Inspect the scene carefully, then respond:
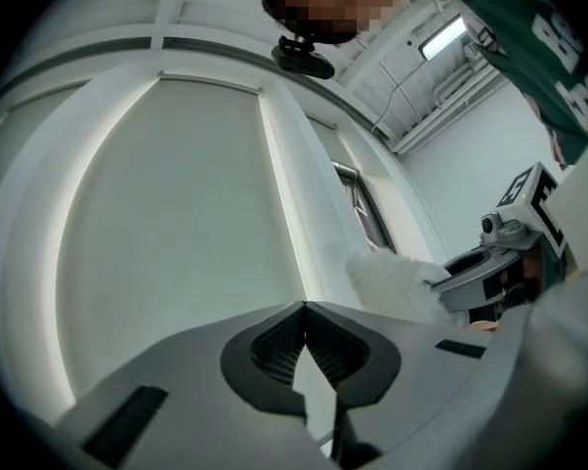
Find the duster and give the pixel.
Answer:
(394, 285)

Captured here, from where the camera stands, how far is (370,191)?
3.502 feet

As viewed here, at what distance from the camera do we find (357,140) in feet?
3.644

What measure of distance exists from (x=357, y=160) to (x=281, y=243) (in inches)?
43.92

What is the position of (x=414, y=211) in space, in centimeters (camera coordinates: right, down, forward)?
(87.8, -16.8, 87.9)

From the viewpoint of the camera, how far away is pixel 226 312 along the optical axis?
323 mm

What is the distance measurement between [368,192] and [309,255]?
93.5 centimetres

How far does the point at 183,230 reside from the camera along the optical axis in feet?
1.132

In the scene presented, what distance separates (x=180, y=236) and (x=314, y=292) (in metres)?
0.409

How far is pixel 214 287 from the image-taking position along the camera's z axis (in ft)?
1.093

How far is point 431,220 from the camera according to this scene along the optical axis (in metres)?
1.202

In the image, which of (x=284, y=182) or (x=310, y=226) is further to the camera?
(x=284, y=182)

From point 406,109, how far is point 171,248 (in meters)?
2.809

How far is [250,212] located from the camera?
462mm

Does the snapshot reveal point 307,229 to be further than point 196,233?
Yes

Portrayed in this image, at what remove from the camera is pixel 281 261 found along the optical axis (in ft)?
1.466

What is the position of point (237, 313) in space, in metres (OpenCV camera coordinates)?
(-0.141, 0.194, 0.334)

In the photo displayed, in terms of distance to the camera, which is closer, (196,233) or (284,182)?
(196,233)
